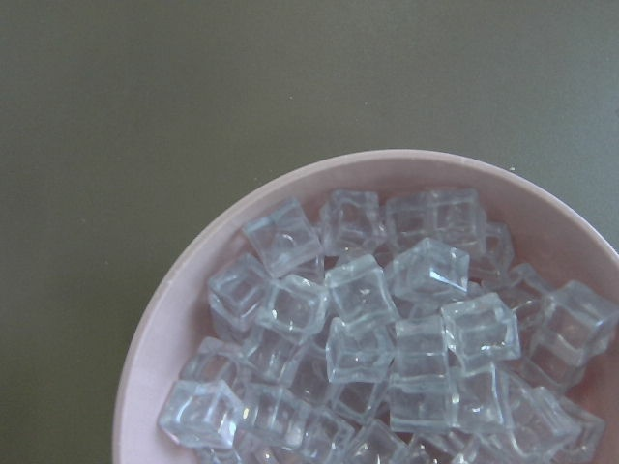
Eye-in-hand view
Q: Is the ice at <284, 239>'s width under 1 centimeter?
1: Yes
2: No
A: 2
